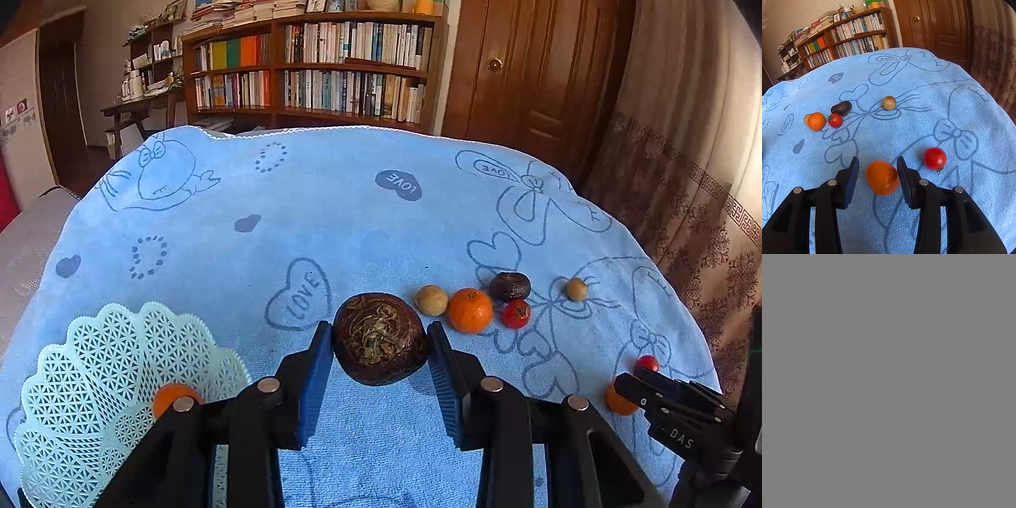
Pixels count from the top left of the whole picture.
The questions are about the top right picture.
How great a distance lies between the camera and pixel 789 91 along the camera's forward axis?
415 mm

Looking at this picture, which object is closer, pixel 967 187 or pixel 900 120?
pixel 967 187

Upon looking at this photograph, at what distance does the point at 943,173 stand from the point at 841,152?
0.490ft

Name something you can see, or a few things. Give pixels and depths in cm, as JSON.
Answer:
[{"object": "small orange fruit", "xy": [882, 177], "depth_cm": 10.4}, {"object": "red tomato", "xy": [935, 158], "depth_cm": 12.5}]

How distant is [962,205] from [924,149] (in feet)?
0.347

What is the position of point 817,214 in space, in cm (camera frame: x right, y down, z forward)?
(-3.7, 4.7, 4.3)

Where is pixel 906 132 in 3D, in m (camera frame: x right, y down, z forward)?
(0.025, 0.009, 0.180)

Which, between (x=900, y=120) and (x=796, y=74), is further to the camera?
(x=796, y=74)

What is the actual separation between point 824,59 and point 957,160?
2.010 metres

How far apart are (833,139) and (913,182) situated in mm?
163

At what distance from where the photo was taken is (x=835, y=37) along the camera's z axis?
3.683 ft

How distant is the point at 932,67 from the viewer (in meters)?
0.300

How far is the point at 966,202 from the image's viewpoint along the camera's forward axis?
5.4cm

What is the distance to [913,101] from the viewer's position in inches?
8.85

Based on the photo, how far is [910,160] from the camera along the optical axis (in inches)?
5.90

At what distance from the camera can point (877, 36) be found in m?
1.014

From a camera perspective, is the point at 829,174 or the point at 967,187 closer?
the point at 967,187

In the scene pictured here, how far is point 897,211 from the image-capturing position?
0.359ft
